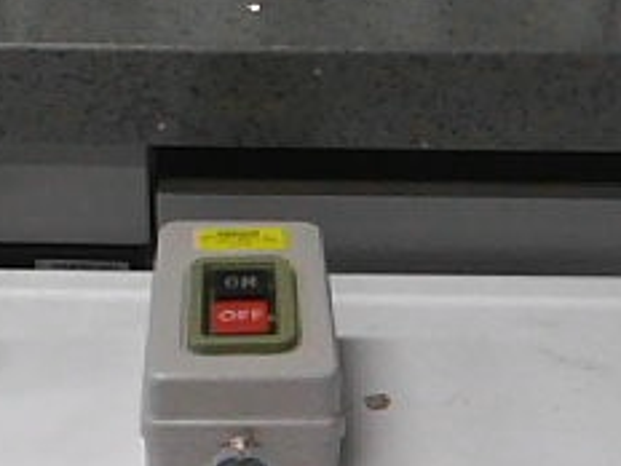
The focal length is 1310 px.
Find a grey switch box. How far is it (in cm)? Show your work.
Position in the image: (239, 376)
Opposite edges: (145, 365), (338, 365)
Size in the image = 338 − 145 = 193 px
True size ≈ 5.5 cm
Depth = focal length × true size / size in the image = 1310 × 5.5 / 193 = 37.3 cm
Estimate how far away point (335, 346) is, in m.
0.386
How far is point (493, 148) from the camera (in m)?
0.486
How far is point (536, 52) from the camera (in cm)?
46.8
